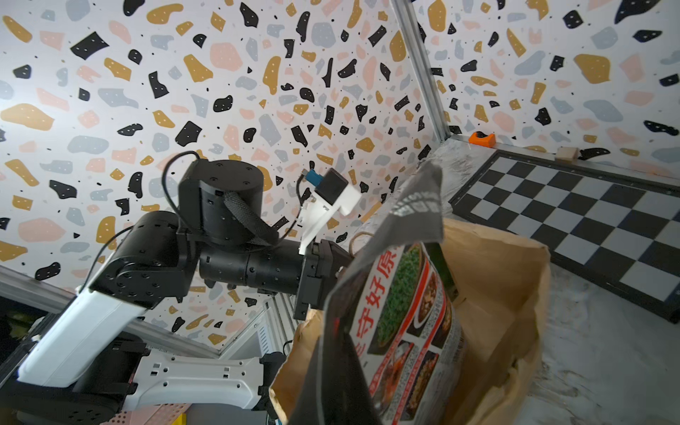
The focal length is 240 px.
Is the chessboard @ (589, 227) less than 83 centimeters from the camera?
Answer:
yes
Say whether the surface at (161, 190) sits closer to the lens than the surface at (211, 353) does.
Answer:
yes
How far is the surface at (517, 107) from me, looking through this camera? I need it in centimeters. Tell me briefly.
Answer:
I'd say 55.8 centimeters.
